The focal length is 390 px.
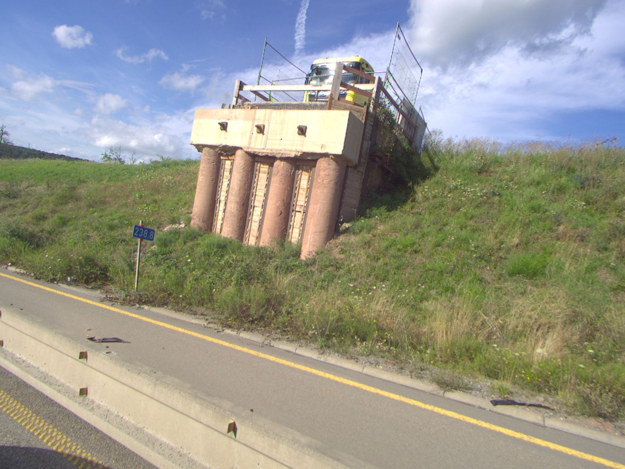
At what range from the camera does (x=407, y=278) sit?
951cm

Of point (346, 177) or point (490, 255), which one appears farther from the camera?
point (346, 177)

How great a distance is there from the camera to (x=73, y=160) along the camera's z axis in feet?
109

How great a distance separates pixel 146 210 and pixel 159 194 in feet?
7.06

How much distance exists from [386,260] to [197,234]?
6.77 meters

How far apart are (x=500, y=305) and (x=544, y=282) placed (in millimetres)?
1563

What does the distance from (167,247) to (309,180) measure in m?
5.20

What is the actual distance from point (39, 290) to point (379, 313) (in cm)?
648

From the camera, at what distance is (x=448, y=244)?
10.4 meters

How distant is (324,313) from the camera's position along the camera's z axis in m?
6.46

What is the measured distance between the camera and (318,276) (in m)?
9.85

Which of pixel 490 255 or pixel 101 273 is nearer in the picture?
pixel 101 273

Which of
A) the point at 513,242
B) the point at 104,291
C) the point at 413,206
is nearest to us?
the point at 104,291

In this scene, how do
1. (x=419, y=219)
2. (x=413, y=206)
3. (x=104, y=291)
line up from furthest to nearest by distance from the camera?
(x=413, y=206), (x=419, y=219), (x=104, y=291)

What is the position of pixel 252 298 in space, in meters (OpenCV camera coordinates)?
(-1.06, 1.07, 6.66)

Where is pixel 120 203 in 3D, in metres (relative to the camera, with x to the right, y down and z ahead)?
(-8.54, -1.33, 16.69)

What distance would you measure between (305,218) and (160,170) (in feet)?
38.5

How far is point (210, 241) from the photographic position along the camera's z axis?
1206cm

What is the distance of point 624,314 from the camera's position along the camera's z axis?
24.3 feet

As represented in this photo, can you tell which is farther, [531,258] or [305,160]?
[305,160]

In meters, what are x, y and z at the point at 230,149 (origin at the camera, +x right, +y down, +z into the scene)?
(-2.85, -2.81, 13.24)

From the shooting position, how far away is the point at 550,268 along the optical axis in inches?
354

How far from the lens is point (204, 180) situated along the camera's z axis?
13.6 meters
